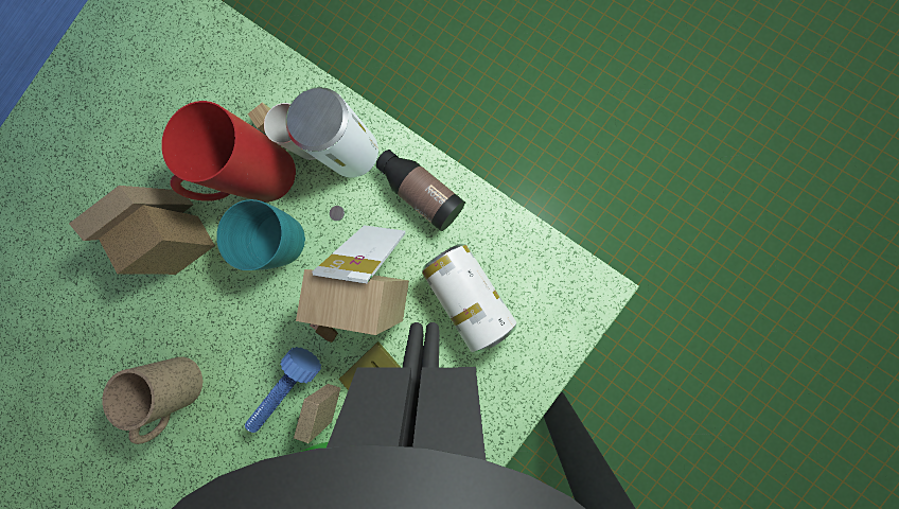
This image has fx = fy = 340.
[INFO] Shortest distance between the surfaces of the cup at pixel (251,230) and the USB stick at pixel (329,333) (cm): 8
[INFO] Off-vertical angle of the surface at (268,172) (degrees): 2
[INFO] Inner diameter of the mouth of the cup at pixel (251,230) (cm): 9
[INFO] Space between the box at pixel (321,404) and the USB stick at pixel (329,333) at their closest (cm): 6
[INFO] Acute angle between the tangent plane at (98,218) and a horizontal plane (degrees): 13
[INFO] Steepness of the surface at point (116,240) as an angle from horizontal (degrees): 0
